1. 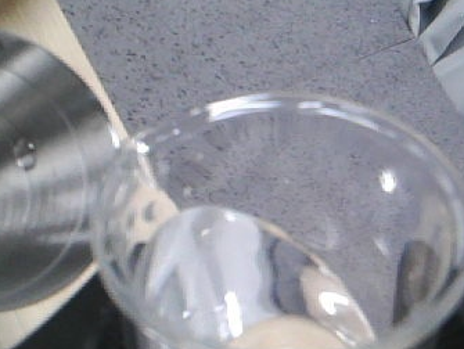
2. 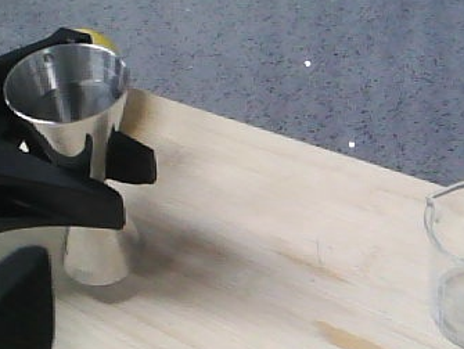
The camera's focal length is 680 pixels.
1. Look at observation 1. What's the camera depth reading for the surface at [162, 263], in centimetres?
10.8 cm
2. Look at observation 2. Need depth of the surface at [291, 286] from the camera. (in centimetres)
34.6 cm
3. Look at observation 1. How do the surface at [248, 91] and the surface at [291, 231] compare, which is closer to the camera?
The surface at [291, 231]
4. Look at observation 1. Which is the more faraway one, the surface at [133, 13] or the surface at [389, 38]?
The surface at [389, 38]
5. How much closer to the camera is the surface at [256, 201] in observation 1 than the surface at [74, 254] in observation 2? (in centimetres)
26.7 cm
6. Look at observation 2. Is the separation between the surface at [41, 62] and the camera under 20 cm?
No
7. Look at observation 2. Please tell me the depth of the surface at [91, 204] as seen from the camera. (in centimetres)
29.3 cm
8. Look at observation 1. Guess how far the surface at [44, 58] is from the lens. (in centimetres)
12.2 cm
